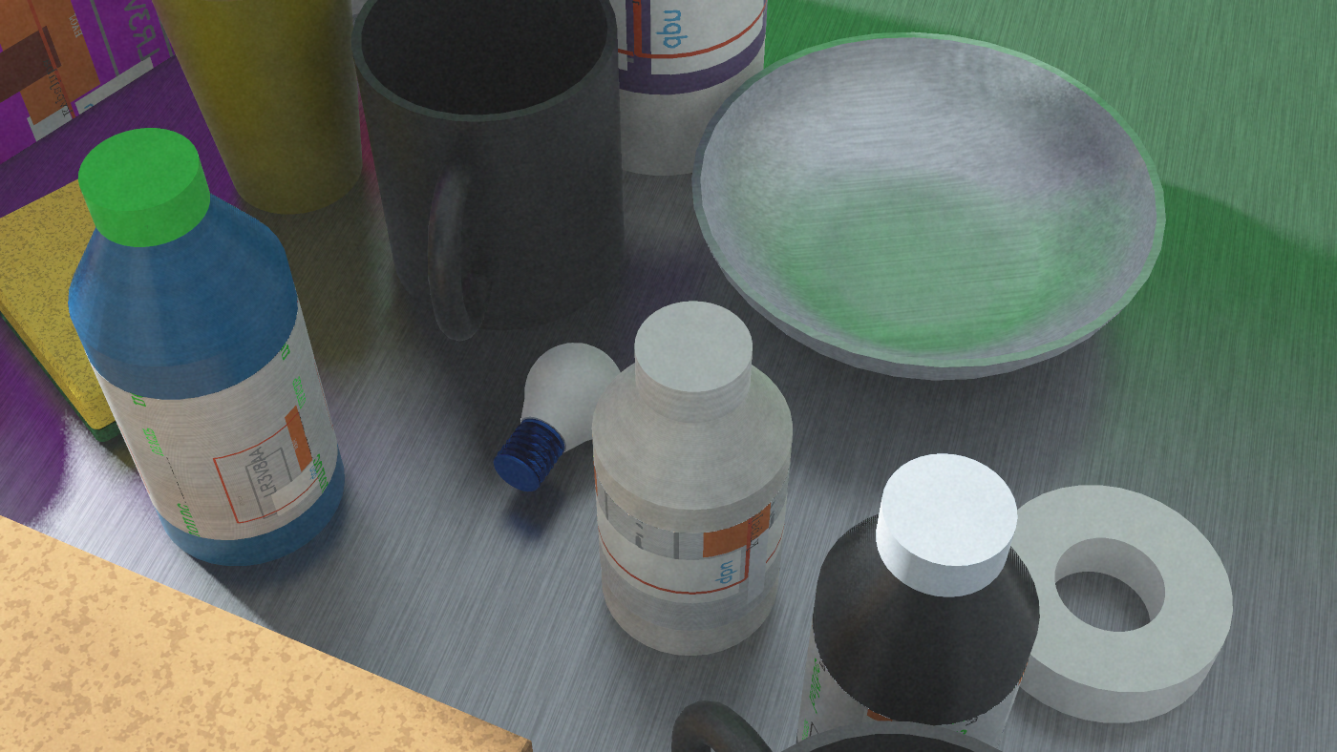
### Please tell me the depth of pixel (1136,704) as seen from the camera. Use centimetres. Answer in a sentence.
Looking through the camera, pixel (1136,704) is about 46.1 cm away.

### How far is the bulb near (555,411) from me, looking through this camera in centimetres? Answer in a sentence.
The z-distance from the camera to the bulb near (555,411) is 50.8 cm.

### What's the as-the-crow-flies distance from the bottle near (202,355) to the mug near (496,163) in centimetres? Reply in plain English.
Straight-line distance, the bottle near (202,355) to the mug near (496,163): 11.7 cm.

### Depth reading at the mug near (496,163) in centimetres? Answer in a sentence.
Along the camera's viewing axis, the mug near (496,163) is 50.1 cm out.

